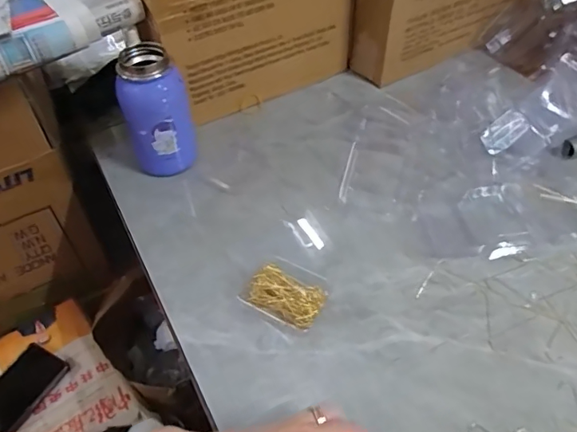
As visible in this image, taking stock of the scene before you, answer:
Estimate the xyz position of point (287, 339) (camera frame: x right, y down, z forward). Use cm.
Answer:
(-0.1, 11.2, 42.9)

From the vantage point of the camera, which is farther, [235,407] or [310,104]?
[310,104]

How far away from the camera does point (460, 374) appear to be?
409 mm

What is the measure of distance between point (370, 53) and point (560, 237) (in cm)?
35.9

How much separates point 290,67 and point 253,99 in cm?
7.0

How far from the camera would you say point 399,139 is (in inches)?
23.84

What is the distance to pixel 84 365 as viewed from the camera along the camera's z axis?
0.708 m

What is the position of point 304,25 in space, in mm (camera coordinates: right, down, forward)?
(21, -259, 645)

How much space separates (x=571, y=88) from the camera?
0.590m

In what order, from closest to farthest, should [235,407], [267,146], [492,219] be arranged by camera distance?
[235,407] < [492,219] < [267,146]

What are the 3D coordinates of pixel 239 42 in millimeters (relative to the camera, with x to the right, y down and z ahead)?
(-64, -223, 607)

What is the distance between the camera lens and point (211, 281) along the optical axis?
0.475m

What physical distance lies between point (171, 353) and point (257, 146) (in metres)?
0.400

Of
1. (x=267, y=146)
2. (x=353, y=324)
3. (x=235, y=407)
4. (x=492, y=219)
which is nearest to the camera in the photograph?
(x=235, y=407)

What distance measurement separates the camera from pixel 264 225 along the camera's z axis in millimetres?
528

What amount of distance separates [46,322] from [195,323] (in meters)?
0.461

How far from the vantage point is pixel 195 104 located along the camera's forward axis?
63.1 cm

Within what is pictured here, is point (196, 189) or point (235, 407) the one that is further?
point (196, 189)

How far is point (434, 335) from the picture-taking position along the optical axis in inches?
17.11

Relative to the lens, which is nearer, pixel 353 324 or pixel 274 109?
pixel 353 324

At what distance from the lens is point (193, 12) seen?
548mm

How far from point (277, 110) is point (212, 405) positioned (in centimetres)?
41.7

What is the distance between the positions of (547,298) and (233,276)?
0.303 m
